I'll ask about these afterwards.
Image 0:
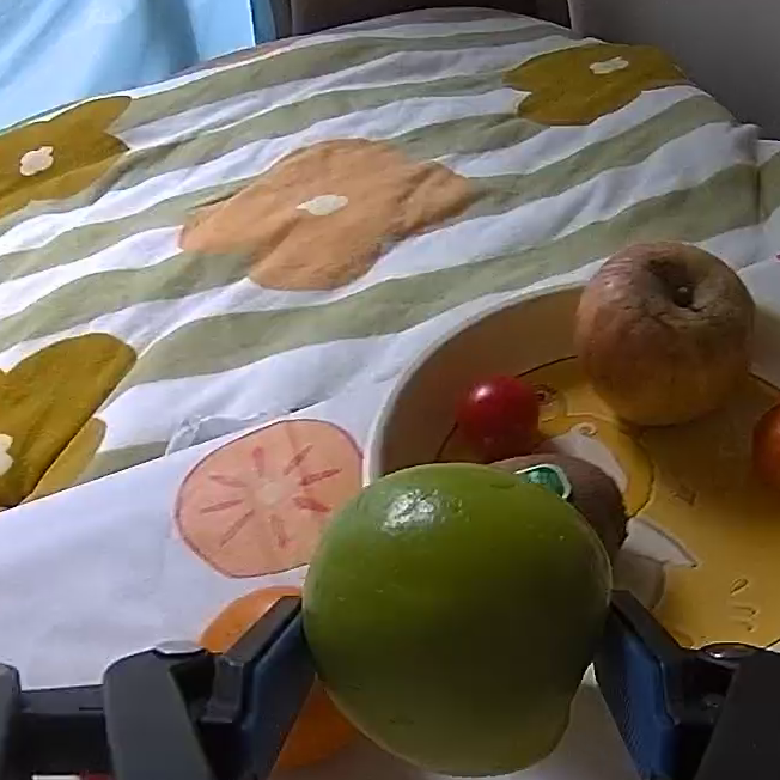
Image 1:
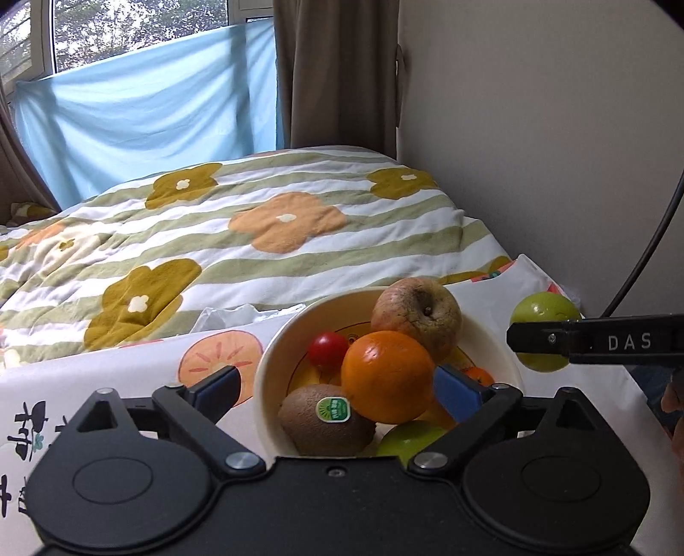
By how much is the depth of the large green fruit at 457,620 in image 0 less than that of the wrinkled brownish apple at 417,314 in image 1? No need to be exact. 10 cm
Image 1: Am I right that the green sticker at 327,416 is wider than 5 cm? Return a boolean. false
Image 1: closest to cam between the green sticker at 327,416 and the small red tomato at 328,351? the green sticker
